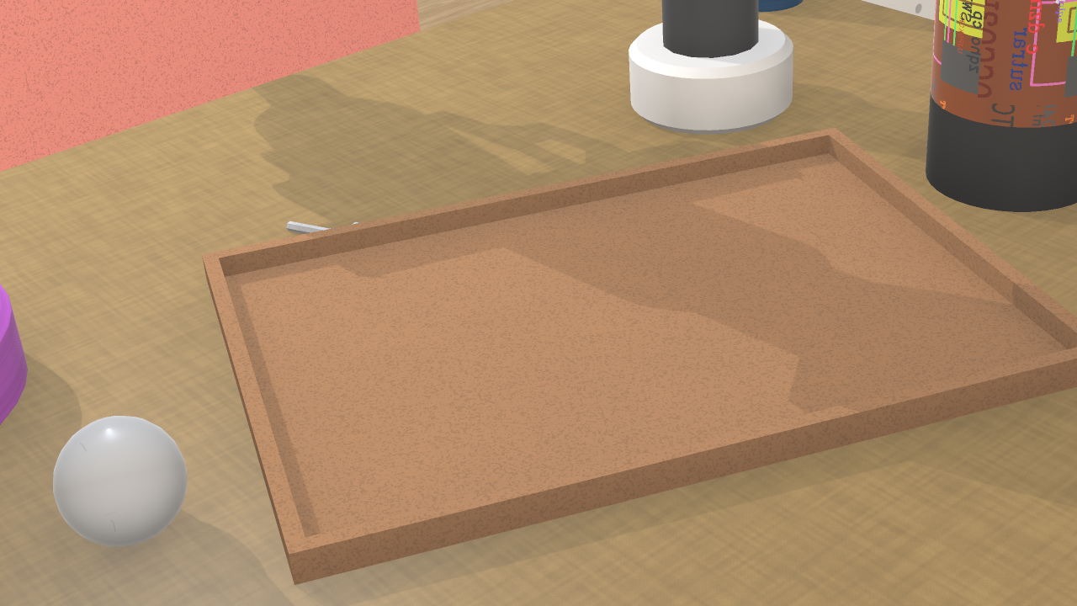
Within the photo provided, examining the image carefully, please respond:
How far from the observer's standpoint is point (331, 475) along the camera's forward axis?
21.34 inches

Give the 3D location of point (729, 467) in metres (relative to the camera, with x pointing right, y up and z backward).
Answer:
(0.065, -0.056, -0.530)

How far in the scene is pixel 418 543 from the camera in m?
0.504

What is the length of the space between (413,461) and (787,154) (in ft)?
0.907

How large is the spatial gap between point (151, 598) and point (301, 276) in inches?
8.03

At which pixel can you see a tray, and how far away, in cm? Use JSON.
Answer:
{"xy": [612, 343], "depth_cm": 60.5}

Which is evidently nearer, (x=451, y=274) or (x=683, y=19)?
(x=451, y=274)

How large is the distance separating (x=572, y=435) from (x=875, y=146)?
276 millimetres

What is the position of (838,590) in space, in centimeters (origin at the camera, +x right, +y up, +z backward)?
(9.1, -8.8, -47.7)

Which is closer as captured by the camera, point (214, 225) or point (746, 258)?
point (746, 258)

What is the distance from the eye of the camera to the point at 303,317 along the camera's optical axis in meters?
0.639

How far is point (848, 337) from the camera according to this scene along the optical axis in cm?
59.7

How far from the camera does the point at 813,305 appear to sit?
619mm

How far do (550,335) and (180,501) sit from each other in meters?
0.166

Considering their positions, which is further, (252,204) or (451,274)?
(252,204)

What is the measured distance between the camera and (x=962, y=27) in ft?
2.161

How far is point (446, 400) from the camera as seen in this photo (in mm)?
578

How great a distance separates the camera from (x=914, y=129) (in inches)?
30.12
